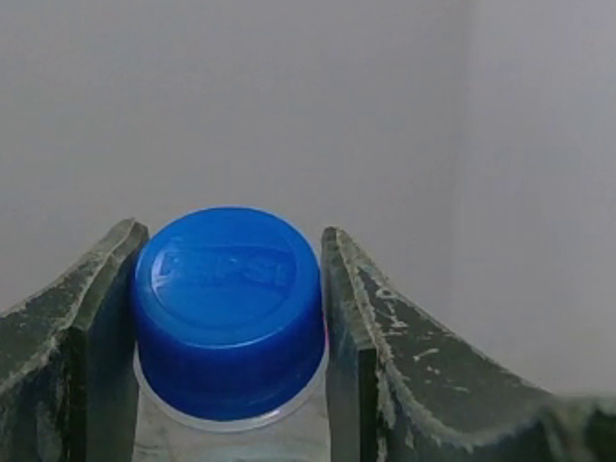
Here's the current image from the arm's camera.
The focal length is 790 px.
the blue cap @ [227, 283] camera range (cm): 12
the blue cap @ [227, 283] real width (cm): 3
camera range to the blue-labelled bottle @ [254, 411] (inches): 5
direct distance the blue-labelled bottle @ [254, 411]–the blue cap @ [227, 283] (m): 0.02
